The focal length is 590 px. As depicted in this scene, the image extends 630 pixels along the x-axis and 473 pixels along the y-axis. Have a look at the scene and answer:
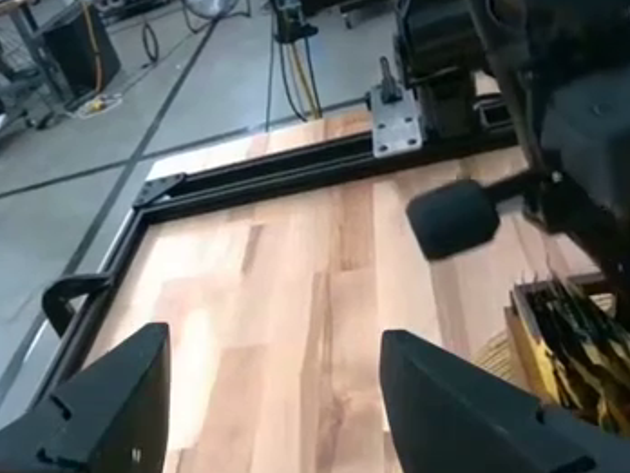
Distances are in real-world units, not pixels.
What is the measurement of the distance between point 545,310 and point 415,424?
0.278 m

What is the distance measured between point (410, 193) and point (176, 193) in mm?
287

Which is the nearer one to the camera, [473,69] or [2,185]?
[473,69]

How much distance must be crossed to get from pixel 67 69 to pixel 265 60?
1539mm

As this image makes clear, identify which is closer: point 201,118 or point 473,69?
point 473,69

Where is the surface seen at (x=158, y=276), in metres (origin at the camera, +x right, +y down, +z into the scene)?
(-0.164, 0.042, 0.597)

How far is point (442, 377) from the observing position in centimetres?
8.7

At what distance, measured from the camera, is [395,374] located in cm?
10.1

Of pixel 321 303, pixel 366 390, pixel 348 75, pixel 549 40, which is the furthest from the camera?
pixel 348 75

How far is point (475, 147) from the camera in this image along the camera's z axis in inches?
24.42

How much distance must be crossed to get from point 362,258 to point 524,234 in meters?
0.132

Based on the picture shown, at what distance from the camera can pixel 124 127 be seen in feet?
12.019

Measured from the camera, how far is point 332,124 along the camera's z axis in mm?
760

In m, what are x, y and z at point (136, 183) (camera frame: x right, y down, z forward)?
(-0.917, -0.270, 2.921)

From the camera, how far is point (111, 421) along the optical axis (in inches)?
2.59

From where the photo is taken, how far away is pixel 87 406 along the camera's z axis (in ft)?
0.226

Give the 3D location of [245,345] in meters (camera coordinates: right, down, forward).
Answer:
(-0.059, 0.090, 0.481)

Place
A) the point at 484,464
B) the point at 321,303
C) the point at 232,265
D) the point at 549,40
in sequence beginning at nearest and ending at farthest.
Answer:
the point at 484,464
the point at 549,40
the point at 321,303
the point at 232,265

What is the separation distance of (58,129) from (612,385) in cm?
430.3

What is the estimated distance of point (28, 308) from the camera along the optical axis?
225.9 cm

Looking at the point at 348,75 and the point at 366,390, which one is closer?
the point at 366,390

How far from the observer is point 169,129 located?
339.9 centimetres

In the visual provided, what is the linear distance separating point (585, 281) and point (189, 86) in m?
3.832
